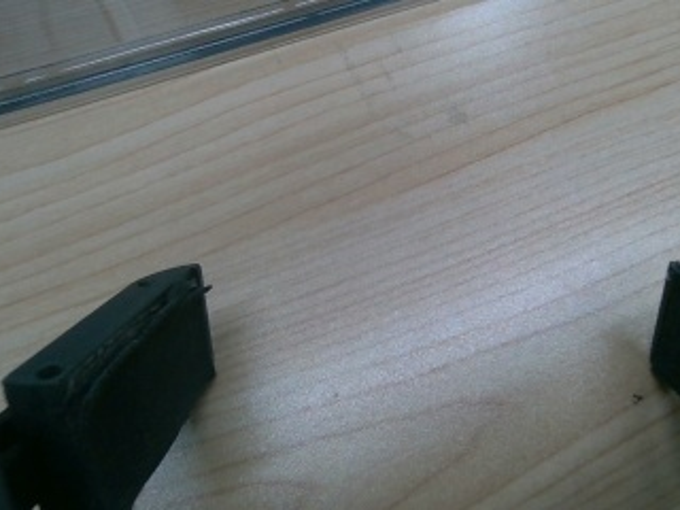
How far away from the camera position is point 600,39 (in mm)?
133

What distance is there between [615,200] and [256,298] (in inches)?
3.55

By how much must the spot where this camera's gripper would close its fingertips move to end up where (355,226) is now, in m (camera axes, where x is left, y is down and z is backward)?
(0.017, -0.013, -0.001)

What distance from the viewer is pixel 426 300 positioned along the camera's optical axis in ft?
0.334

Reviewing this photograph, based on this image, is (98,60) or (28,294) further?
(98,60)

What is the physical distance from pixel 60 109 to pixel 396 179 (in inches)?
3.83

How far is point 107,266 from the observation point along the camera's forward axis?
113 mm

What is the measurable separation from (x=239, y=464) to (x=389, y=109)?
95 mm

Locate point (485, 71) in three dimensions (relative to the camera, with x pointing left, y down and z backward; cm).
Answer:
(-4.3, -5.4, -13.1)

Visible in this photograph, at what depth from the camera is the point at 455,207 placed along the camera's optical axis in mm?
112

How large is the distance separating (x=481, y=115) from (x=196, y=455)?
107mm

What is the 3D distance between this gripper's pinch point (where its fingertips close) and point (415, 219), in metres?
0.015

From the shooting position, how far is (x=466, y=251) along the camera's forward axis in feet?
0.348

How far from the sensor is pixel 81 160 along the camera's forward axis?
12.8cm

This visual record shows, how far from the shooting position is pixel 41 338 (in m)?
0.106

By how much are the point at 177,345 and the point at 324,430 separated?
0.034 m

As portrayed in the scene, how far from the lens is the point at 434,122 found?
12.4 cm

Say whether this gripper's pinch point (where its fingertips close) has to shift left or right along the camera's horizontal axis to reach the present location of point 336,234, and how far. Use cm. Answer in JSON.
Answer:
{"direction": "left", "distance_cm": 2.1}

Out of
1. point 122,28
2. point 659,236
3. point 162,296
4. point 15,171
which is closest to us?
point 162,296

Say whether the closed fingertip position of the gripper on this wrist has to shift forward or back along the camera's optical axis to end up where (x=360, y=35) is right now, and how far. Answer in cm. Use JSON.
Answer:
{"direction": "forward", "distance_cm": 3.0}

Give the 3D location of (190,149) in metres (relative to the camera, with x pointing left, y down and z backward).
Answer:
(0.039, -0.028, -0.126)

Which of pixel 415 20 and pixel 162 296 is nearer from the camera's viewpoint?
pixel 162 296

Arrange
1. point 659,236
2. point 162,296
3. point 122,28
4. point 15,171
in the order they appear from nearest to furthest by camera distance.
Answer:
point 162,296 < point 659,236 < point 15,171 < point 122,28

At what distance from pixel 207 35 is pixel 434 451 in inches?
5.28

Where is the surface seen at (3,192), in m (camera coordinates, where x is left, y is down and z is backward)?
(0.086, -0.016, -0.125)

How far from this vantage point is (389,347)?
98mm

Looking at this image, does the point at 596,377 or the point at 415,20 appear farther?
the point at 415,20
